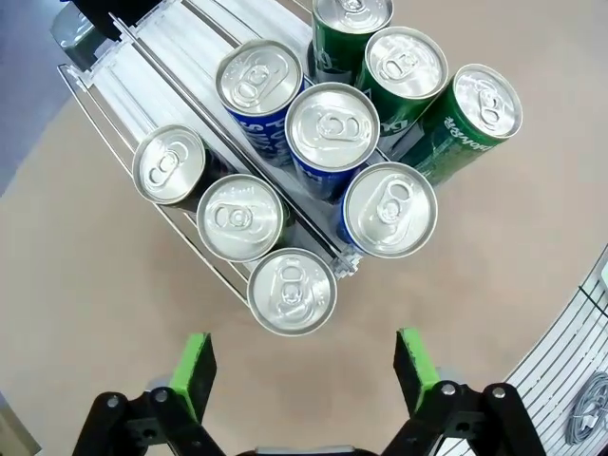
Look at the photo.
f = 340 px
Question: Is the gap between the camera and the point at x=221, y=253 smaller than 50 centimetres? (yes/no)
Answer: Yes.

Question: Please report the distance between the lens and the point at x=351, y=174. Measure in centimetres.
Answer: About 18.9 centimetres.

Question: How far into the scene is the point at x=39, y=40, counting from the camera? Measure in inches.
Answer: About 50.7 inches.

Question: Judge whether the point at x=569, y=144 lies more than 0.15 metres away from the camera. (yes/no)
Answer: Yes.

